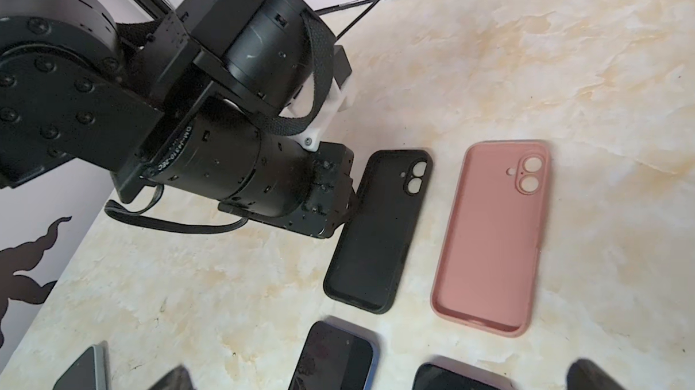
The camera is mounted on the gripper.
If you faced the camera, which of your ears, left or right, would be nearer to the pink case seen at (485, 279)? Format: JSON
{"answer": "left"}
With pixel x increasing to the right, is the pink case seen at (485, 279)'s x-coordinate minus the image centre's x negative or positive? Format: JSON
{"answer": "positive"}
